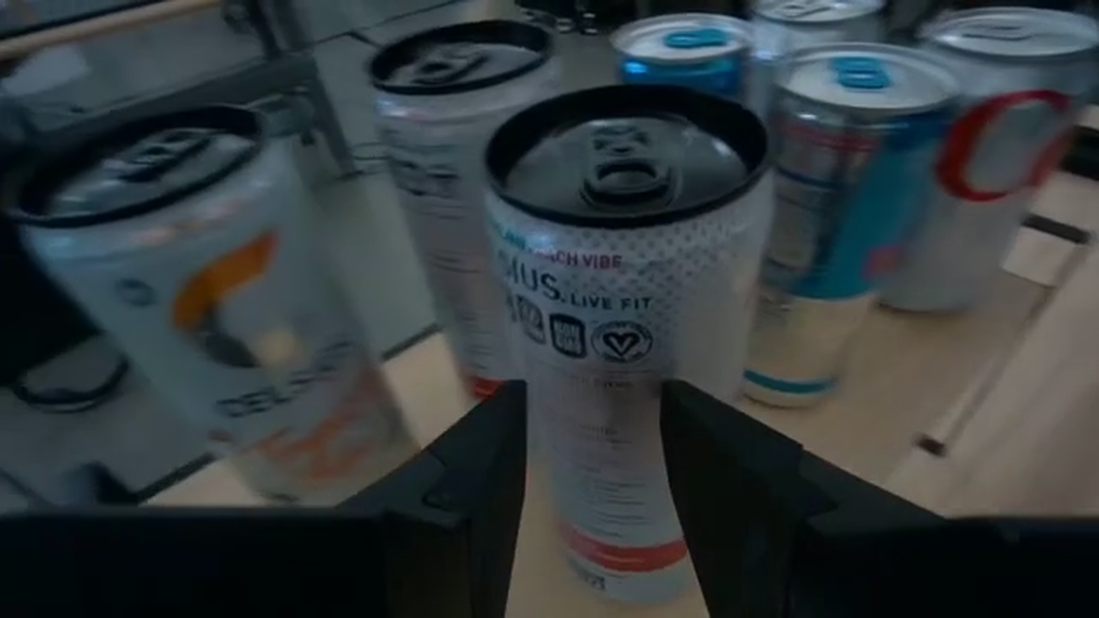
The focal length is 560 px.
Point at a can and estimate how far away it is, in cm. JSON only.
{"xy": [868, 93], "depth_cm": 15.9}
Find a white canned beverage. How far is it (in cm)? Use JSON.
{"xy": [631, 196], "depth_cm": 9.7}
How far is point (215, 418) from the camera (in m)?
0.143
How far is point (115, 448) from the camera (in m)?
1.503
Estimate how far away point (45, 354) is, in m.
1.739
